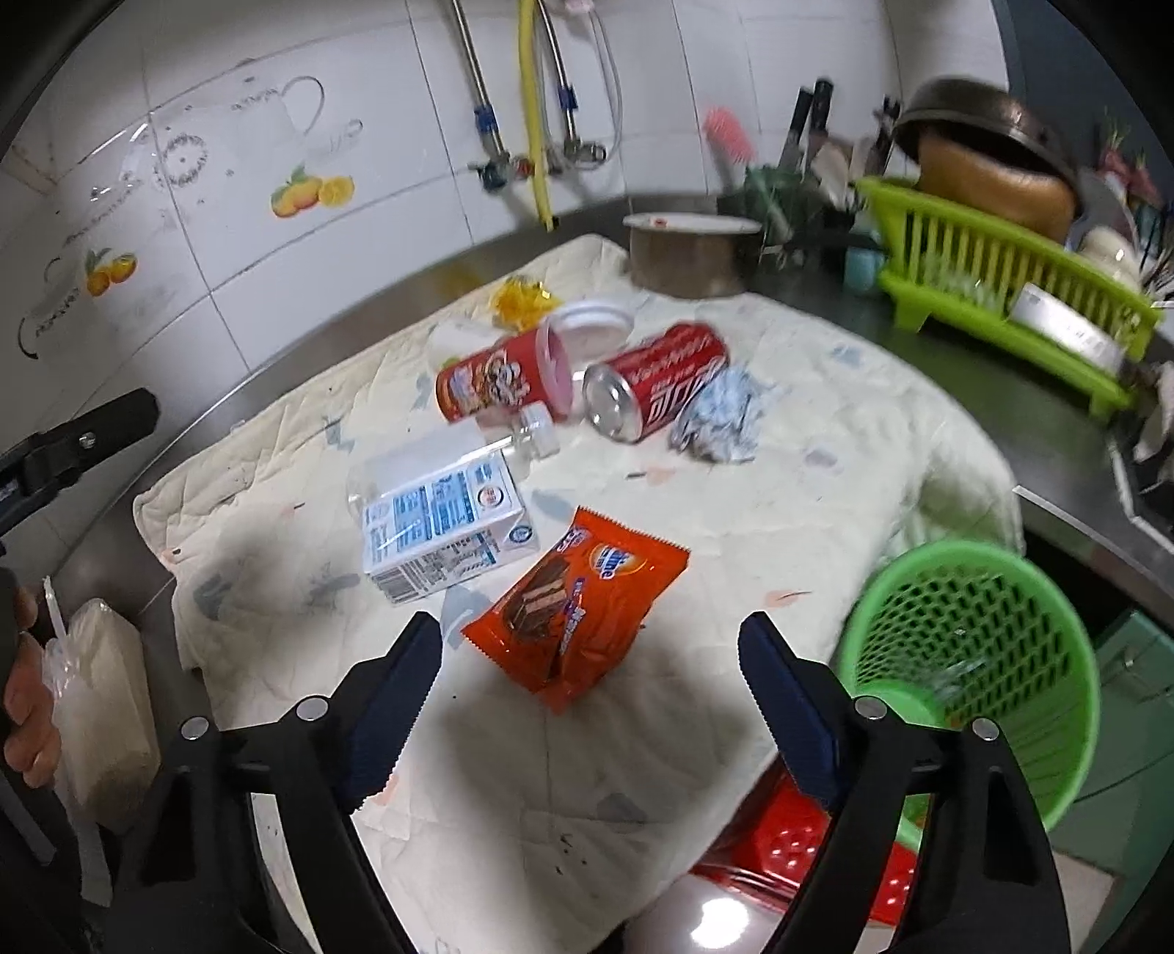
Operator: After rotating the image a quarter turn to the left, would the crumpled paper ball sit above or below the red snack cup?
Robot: above
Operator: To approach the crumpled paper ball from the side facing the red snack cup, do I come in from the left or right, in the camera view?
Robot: left
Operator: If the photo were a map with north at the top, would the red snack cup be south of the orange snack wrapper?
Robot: no
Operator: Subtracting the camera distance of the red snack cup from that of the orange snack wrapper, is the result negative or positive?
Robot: negative
